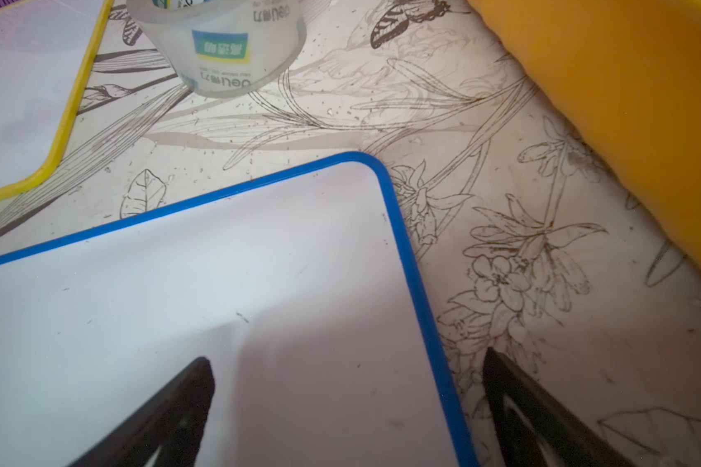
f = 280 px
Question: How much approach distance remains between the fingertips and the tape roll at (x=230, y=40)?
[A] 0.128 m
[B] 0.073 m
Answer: A

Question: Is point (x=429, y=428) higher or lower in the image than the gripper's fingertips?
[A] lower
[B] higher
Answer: A

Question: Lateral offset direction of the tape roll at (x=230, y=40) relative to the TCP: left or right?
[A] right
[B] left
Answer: B

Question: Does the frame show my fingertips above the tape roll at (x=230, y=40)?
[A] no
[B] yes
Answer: A

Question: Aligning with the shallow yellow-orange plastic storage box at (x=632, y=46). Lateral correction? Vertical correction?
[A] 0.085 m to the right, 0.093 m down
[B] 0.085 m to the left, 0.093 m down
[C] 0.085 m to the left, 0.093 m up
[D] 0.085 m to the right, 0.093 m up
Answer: D

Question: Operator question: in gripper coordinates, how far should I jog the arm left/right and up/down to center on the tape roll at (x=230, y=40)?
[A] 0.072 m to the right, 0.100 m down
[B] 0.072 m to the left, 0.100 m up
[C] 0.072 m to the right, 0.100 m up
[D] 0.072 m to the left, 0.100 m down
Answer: B

